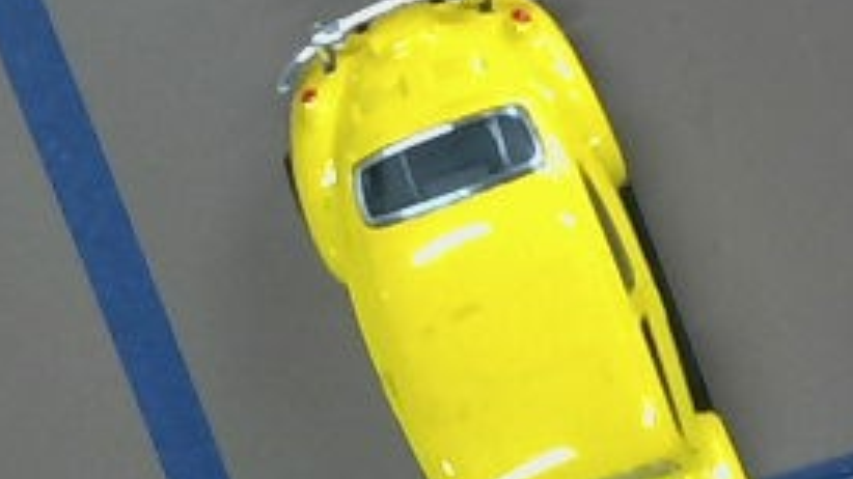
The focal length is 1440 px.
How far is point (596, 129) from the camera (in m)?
0.206
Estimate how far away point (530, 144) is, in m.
0.196
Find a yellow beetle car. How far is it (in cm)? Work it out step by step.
Location: (459, 172)
Edges: (387, 387), (659, 280)
Span in the image = sqrt((659 - 387)^2 + (387 - 280)^2) = 292 px
Real span: about 4.2 cm
Distance = focal length * real span / span in the image = 1440 * 4.2 / 292 = 20.7 cm
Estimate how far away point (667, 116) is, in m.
0.225
